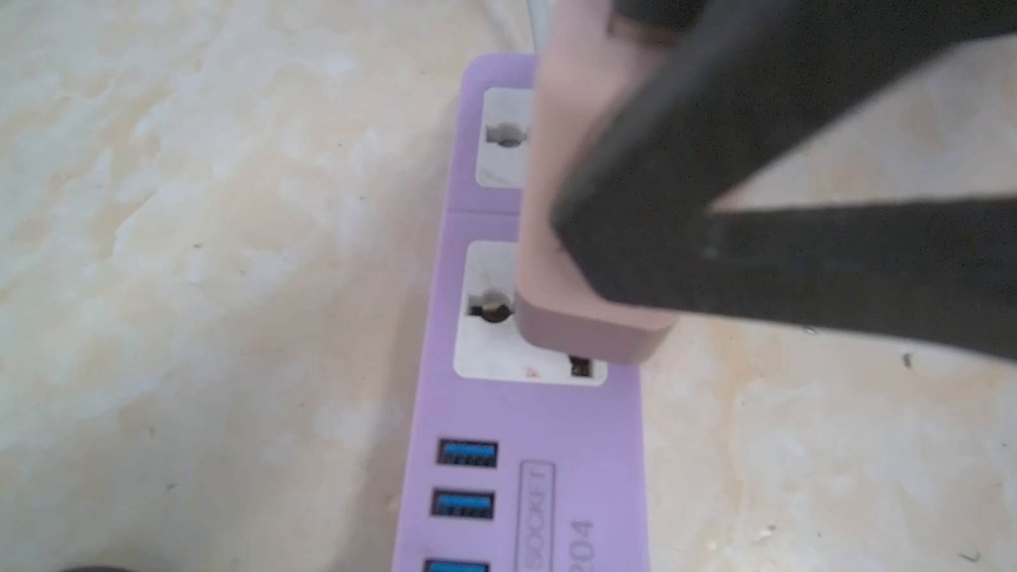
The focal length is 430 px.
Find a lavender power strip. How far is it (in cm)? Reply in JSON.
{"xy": [511, 531], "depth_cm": 7.6}
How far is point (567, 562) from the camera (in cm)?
7.5
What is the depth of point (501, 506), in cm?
7.8
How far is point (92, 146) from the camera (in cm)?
14.6
